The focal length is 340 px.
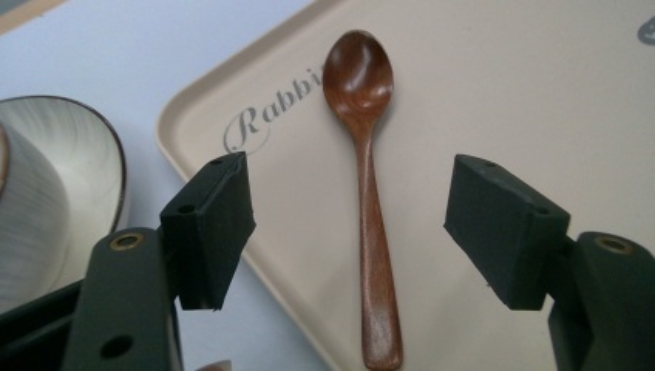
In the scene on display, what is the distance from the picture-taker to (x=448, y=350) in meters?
0.14

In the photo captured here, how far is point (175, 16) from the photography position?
0.928 ft

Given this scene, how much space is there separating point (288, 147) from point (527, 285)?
0.470ft

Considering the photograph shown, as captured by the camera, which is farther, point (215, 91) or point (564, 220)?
point (215, 91)

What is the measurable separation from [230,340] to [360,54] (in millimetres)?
167

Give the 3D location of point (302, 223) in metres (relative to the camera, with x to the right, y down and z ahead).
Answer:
(-0.013, 0.019, 0.171)

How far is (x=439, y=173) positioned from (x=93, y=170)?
19.5 cm

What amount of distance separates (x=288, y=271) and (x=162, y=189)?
0.308 feet

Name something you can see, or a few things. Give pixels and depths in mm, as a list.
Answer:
- plate (95, 183): 191 mm
- spoon (368, 169): 173 mm

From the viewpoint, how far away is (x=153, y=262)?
6.6 cm

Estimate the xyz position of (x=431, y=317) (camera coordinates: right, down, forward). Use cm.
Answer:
(4.4, 5.6, 14.1)

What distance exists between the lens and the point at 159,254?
0.226 ft

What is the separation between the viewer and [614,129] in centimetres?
17.2

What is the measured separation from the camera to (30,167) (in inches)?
5.17

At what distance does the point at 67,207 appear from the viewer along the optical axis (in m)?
0.15

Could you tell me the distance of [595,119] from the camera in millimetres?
176

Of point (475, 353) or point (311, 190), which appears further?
point (311, 190)

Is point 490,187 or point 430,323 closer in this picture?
point 490,187
